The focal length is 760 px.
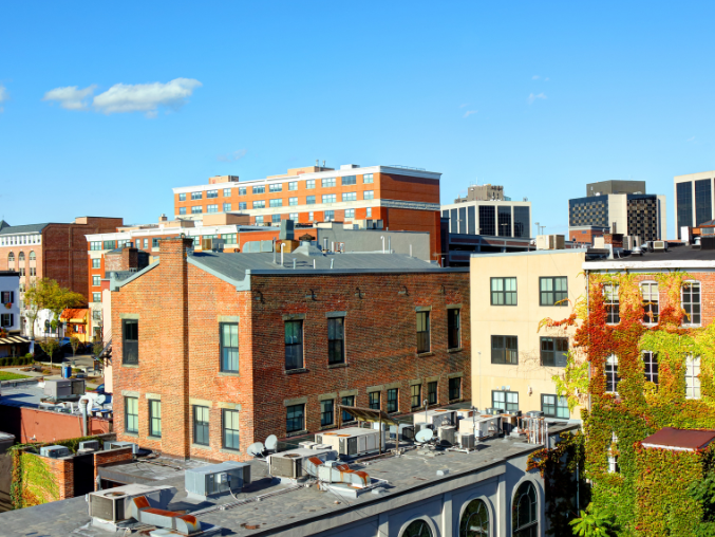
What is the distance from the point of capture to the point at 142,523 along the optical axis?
20106 mm

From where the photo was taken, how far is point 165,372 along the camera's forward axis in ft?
115

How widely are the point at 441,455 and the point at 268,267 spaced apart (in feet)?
38.6

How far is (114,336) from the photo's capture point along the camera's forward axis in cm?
3736

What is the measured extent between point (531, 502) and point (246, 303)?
1460 cm

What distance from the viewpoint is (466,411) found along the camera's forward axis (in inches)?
1430

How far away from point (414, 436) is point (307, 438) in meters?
4.97

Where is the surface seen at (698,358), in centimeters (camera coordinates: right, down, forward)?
(1618, 431, 3686)

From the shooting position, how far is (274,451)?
31.2 meters

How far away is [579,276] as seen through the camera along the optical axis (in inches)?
1608

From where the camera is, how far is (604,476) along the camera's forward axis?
1477 inches

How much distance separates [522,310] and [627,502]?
38.3 ft

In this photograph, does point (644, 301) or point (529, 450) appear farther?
point (644, 301)

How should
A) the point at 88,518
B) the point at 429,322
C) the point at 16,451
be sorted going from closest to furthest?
the point at 88,518
the point at 16,451
the point at 429,322

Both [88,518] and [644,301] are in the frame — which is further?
[644,301]

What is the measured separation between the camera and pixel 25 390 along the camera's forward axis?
178 feet

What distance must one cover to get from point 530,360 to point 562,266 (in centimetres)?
566

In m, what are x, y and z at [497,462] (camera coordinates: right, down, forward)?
(5.36, 7.44, 29.39)

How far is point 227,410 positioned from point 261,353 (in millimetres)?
2950

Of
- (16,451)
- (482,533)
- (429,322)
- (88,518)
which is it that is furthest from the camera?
(429,322)

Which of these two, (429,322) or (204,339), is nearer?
(204,339)

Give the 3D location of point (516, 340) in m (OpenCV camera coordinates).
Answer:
(9.04, 4.13, 43.68)

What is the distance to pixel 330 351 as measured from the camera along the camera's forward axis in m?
36.0
